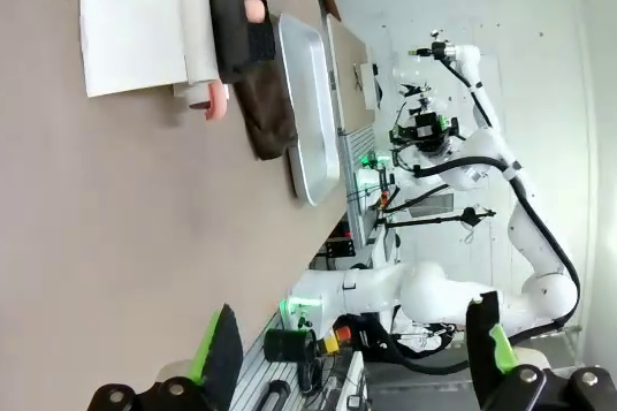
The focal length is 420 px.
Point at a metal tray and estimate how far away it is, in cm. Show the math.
Pixel: (314, 155)
Edges: (297, 19), (319, 203)
Size in pixels = √((319 − 297)² + (203 − 19)²) = 185 px
Real size ≈ 37.8 cm
Depth = focal length × real size / size in pixels = 420 × 37.8 / 185 = 85.8 cm
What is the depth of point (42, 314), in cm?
23.1
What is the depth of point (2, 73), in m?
0.217
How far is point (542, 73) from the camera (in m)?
3.384
